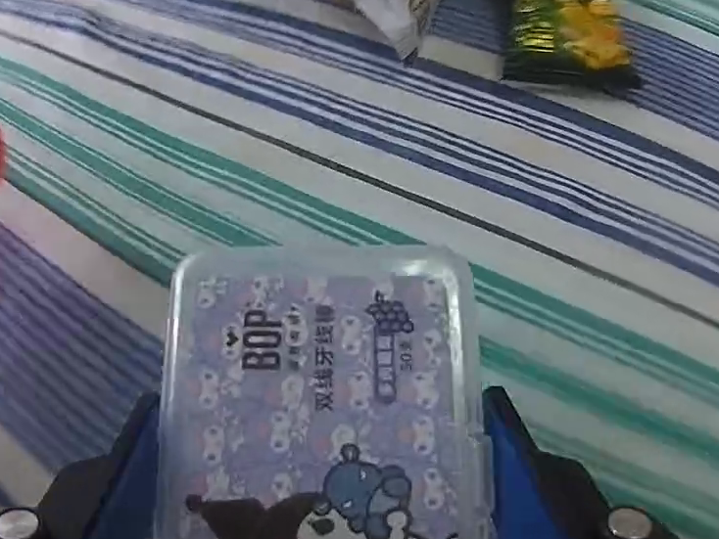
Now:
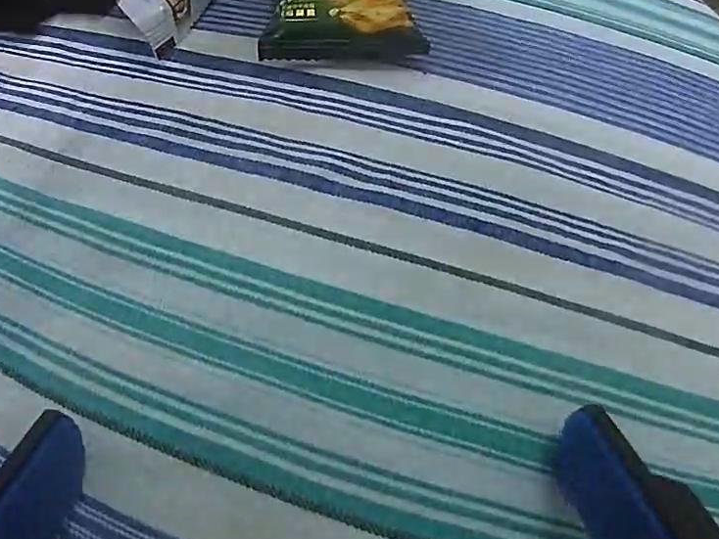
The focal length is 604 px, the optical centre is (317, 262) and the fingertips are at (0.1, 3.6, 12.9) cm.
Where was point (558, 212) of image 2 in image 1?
out of view
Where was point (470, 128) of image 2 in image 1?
[672, 166]
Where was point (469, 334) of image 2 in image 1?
[669, 353]
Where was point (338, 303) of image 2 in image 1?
[580, 322]
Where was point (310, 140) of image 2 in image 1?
[550, 168]
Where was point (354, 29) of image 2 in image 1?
[584, 64]
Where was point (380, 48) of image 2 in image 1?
[602, 80]
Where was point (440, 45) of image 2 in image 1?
[644, 75]
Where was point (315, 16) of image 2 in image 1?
[552, 47]
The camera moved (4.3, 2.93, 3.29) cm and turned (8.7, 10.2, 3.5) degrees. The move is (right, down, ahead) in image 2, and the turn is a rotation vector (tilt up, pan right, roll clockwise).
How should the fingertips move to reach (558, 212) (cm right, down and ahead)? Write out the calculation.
Match in image 1: out of view, so can't triangulate
Estimated depth ≈ 15.0 cm
Right of the camera ≈ 6.4 cm
Down from the camera ≈ -1.3 cm
Offset = (right, down, depth) - fingertips = (6.4, -1.3, 15.0) - (0.1, 3.6, 12.9) = (6.3, -4.9, 2.1) cm
Between the fingers? no
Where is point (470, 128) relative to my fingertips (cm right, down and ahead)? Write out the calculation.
Match in image 1: (672, 166)
Lens distortion: too large to triangulate
Estimated depth ≈ 16.9 cm
Right of the camera ≈ 4.5 cm
Down from the camera ≈ -3.9 cm
Offset = (right, down, depth) - fingertips = (4.5, -3.9, 16.9) - (0.1, 3.6, 12.9) = (4.4, -7.5, 4.0) cm
Between the fingers? no
